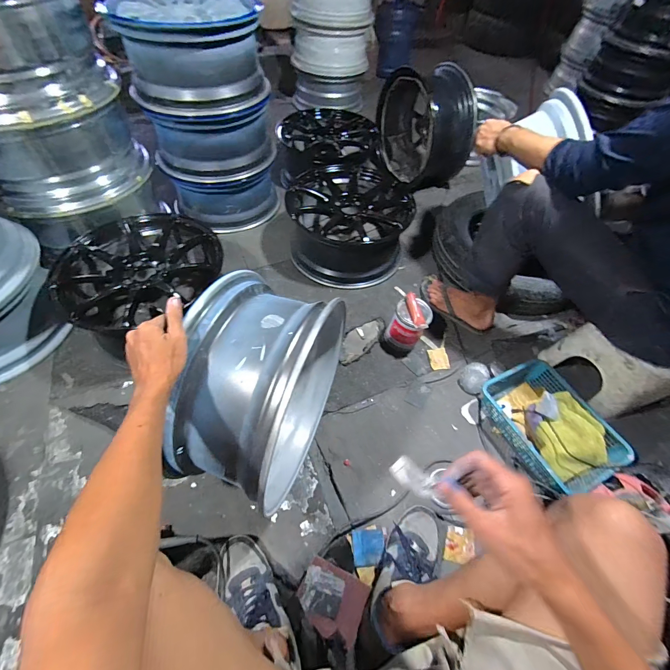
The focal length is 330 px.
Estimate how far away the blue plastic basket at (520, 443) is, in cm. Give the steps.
Opposite edges: (491, 378), (599, 485)
Real size ≈ 39.8 cm
Apparent size = √((599 − 491)² + (485 − 378)²) = 152 px
Distance = focal length × real size ÷ apparent size = 330 × 39.8 ÷ 152 = 86.4 cm
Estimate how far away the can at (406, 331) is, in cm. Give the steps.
Opposite edges: (421, 299), (392, 355)
Real size ≈ 18.8 cm
Apparent size = √((421 − 392)² + (355 − 299)²) = 63 px
Distance = focal length × real size ÷ apparent size = 330 × 18.8 ÷ 63 = 98.5 cm
